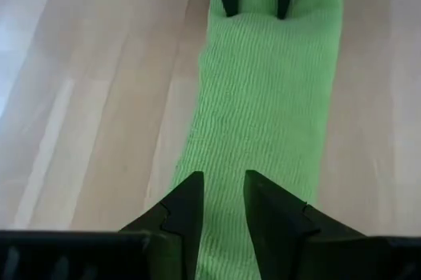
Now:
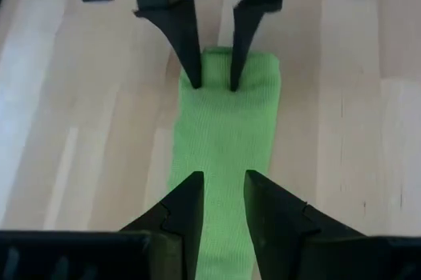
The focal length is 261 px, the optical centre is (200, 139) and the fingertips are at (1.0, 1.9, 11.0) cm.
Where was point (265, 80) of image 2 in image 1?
[324, 1]
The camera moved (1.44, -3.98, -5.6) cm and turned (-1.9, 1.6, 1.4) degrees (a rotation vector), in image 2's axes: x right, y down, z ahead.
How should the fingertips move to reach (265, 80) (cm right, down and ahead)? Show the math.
Match in image 1: (324, 1)
Lens distortion: small
Corrected for the turn = (324, 1) rotated by (1.9, -1.6, -1.4) degrees = (314, -11)
Shift in y = -11 − 80 = -91 px
Pixels from centre = -11 − 139 = -150 px
Depth = (focal length × move down − pixels from centre × move ahead) ÷ shift = (261 × (-3.98) − (-150) × (-5.6)) ÷ (-91) = (-1038.78 − 840) ÷ (-91) = -1878.78 ÷ (-91) = 20.6 cm
Right of the camera = (x − centre x) × depth ÷ focal length = (265 − 200) × 20.6 ÷ 261 = 5.1 cm
Down from the camera = (y − centre y) × depth ÷ focal length = (80 − 139) × 20.6 ÷ 261 = -4.7 cm
Offset = (right, down, depth) − fingertips = (5.1, -4.7, 20.6) − (1.0, 1.9, 11.0) = (4.1, -6.6, 9.6) cm
Between the fingers? no
